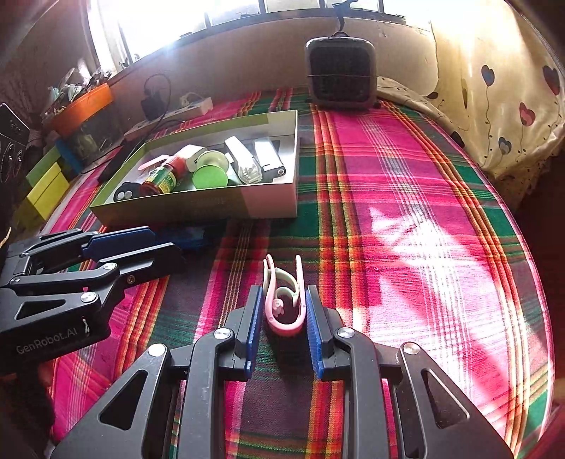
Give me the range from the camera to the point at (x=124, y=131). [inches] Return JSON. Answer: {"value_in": 20.9}
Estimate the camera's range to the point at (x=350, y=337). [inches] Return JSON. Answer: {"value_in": 2.9}
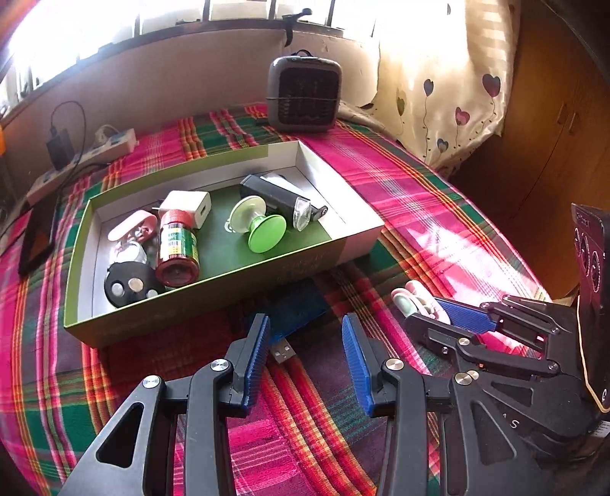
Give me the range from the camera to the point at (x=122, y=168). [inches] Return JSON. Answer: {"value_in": 9.7}
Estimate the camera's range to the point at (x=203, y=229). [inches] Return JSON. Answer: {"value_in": 7.4}
